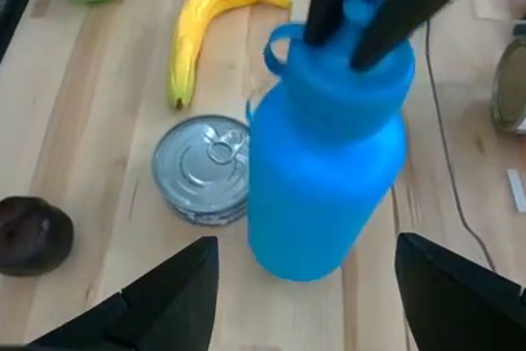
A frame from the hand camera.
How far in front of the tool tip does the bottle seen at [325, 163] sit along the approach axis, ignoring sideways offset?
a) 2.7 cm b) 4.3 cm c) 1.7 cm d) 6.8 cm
d
